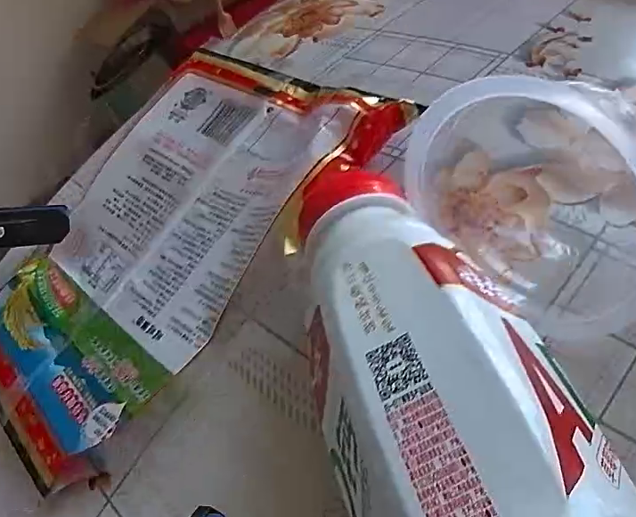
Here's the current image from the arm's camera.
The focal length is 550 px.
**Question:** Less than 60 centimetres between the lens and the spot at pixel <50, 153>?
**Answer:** No

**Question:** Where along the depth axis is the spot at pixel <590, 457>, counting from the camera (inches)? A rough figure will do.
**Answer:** About 3 inches

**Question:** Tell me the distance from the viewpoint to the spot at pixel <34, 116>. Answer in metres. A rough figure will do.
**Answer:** About 1.40 metres

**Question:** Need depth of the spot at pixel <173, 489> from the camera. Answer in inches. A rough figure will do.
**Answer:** About 7 inches

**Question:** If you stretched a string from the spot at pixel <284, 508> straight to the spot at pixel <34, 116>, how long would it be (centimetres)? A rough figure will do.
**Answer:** About 158 centimetres

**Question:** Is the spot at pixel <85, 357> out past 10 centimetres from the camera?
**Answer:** Yes

